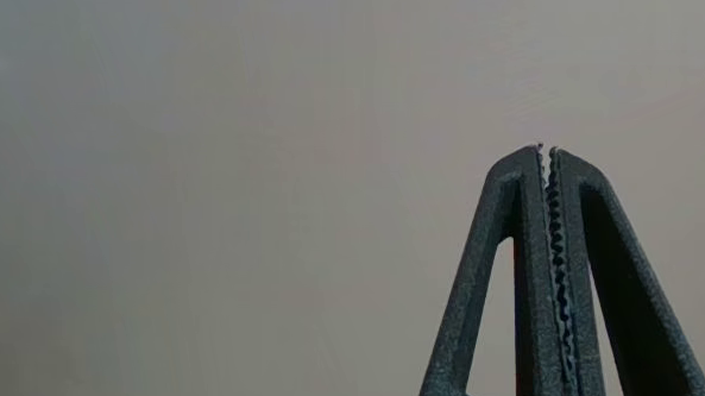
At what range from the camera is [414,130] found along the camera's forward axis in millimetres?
617

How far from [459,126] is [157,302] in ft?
1.226

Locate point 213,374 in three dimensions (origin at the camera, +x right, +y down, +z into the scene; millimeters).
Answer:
(-148, 192, 845)

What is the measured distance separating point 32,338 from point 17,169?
22.7 cm

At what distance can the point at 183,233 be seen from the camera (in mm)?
733

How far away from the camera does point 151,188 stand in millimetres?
708

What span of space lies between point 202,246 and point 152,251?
0.051 metres

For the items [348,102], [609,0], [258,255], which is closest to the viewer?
[609,0]

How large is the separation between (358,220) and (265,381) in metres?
0.256

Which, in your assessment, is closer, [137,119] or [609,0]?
[609,0]

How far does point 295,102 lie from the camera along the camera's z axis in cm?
62.6

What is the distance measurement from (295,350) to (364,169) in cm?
24.6

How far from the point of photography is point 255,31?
59.7 centimetres

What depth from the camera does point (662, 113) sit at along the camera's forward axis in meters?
0.561

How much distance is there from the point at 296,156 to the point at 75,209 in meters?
0.228

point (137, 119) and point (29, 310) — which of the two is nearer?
point (137, 119)

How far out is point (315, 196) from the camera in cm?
67.6

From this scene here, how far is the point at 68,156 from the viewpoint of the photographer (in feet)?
2.313

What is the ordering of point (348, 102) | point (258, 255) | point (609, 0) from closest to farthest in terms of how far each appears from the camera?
1. point (609, 0)
2. point (348, 102)
3. point (258, 255)

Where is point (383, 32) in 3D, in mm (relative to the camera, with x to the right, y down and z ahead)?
(24, -123, 574)

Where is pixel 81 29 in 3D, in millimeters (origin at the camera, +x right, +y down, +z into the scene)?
(-208, -130, 627)

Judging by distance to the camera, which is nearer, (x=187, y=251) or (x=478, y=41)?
(x=478, y=41)

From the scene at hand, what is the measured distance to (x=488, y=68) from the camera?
0.571 meters
